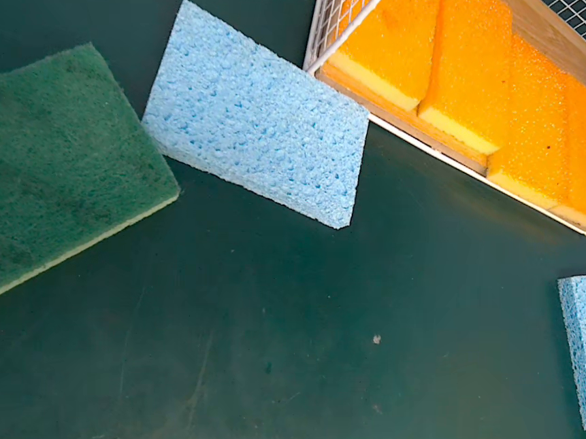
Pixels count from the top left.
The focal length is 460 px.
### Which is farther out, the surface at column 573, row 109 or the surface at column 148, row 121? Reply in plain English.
The surface at column 573, row 109 is further.

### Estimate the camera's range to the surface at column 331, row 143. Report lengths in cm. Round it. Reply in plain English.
Depth: 27 cm.

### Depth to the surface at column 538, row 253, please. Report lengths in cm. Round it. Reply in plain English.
Approximately 35 cm.

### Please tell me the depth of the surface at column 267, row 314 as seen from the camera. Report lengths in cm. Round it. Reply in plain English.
Roughly 25 cm from the viewpoint.

